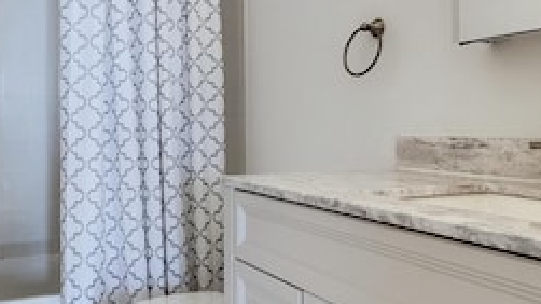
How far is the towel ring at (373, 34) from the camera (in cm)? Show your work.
Opposite edges: (366, 20), (358, 78)
Physical span ~ 16.9 cm
Span in the image = sqrt((366 - 358)**2 + (78 - 20)**2) = 59 px
Focal length ~ 530 px
Depth = focal length * physical span / span in the image = 530 * 16.9 / 59 = 151.8 cm
